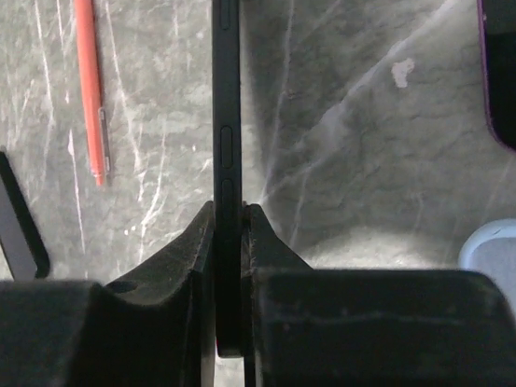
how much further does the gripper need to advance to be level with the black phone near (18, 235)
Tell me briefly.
About 11.6 cm.
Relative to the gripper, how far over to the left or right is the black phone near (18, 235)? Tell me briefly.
Best guess: 22.3 cm to the left.
